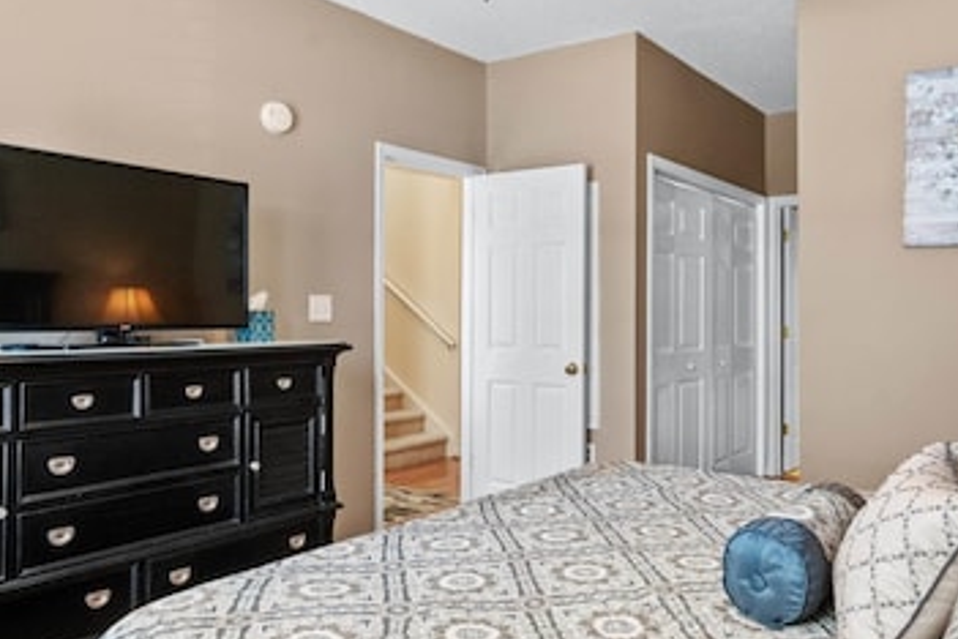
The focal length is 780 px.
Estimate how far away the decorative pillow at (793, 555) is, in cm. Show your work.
Endpoints: (802, 487), (801, 624)
Real size ≈ 24.5 cm
Apparent size = √((802 - 801)² + (624 - 487)²) = 137 px
Distance from the camera = focal length · real size / apparent size = 780 · 24.5 / 137 = 139.5 cm
